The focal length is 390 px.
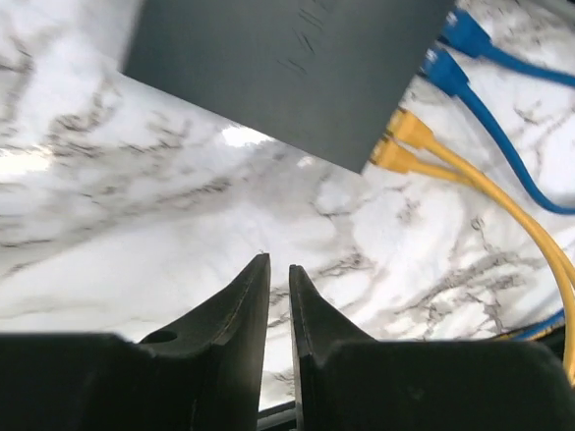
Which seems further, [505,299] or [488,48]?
[505,299]

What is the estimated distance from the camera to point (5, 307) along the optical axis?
6.34 inches

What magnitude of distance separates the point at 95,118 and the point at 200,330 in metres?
0.10

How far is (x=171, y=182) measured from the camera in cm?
16.2

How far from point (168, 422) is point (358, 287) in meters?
0.20

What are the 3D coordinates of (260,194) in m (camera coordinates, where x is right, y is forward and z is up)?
(-0.012, 0.181, 0.010)

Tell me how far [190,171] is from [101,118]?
0.04 metres

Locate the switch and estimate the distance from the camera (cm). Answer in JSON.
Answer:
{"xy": [288, 63], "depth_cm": 13.9}

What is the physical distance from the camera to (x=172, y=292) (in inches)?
7.39

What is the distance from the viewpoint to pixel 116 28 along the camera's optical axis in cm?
13.1

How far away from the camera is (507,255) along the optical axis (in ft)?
0.91

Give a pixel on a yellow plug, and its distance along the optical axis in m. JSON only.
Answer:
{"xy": [408, 130], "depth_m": 0.177}

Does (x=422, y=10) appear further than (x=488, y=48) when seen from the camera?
No

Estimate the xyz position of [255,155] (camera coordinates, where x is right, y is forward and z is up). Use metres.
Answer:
(-0.014, 0.171, 0.026)

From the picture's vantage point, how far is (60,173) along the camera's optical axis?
145 millimetres

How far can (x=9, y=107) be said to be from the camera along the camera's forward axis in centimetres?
13.0

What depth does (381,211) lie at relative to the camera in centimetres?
21.2

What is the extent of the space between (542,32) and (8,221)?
26.0cm

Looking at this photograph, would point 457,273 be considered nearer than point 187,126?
No
